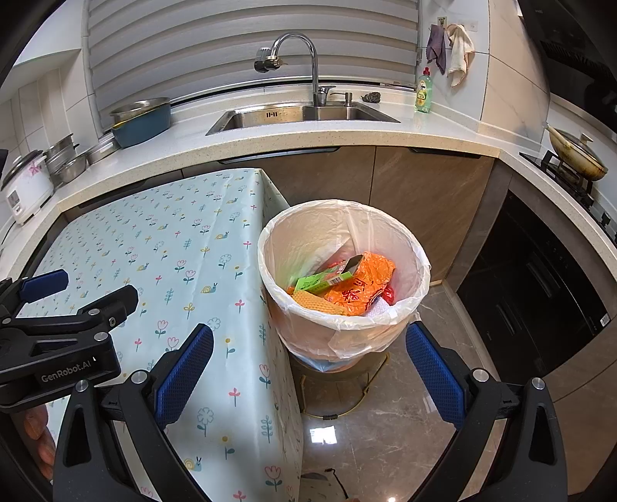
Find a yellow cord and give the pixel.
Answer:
(364, 394)

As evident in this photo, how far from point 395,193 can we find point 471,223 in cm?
45.5

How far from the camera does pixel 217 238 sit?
33.4 centimetres

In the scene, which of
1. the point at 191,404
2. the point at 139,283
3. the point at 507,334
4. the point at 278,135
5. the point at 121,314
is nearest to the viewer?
the point at 121,314

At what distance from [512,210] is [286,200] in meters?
0.79

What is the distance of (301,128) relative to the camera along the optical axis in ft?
1.74

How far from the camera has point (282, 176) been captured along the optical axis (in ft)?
1.93

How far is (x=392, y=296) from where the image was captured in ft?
1.33

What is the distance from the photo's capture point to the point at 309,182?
0.62m

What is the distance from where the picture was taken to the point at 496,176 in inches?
25.38

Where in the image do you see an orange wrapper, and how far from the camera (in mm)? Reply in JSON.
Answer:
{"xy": [366, 288], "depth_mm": 392}

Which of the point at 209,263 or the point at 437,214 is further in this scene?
the point at 437,214

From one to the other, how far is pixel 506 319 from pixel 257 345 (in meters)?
0.96

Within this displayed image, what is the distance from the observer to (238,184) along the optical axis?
1.504 feet

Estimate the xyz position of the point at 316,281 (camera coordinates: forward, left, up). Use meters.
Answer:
(0.440, -0.011, -0.041)

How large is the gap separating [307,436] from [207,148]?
0.97 metres

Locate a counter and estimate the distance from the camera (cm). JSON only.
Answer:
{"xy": [347, 141], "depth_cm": 53.4}

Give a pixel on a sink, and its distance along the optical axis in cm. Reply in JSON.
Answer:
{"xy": [301, 116], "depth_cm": 89.1}

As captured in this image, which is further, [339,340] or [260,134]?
[260,134]

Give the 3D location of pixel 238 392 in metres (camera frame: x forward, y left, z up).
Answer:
(0.183, 0.064, -0.119)

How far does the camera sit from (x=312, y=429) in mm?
724

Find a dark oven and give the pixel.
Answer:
(540,278)

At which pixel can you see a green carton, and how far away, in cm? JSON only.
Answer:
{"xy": [326, 280], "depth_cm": 40.1}
